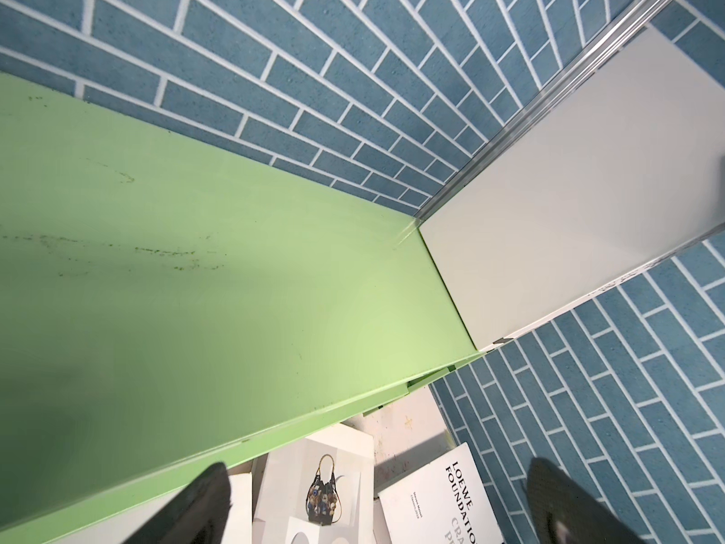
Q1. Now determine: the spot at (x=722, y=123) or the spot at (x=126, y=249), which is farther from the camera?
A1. the spot at (x=722, y=123)

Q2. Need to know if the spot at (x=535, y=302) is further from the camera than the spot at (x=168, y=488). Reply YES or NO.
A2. YES

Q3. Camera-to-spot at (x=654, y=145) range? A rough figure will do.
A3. 26 cm

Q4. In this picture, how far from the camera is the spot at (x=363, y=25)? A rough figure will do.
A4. 39 cm

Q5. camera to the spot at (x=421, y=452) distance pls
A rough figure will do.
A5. 58 cm

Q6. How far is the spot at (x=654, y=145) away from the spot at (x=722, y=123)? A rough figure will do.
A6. 4 cm

